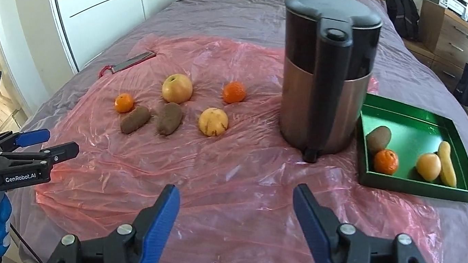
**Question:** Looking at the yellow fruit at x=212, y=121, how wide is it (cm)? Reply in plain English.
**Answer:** The physical width of the yellow fruit at x=212, y=121 comes out to 5.3 centimeters.

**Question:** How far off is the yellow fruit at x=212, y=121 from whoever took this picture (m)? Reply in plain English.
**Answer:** In this image, the depth of the yellow fruit at x=212, y=121 is roughly 0.361 meters.

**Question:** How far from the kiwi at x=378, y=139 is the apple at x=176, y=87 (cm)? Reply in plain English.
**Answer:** The apple at x=176, y=87 and the kiwi at x=378, y=139 sit about 39.8 centimeters from each other.

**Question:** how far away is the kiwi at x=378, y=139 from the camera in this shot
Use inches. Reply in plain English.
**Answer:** The depth of the kiwi at x=378, y=139 is 11.7 inches.

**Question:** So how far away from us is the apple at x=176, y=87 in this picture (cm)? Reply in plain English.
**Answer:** From the lens, the apple at x=176, y=87 is about 42.2 centimeters away.

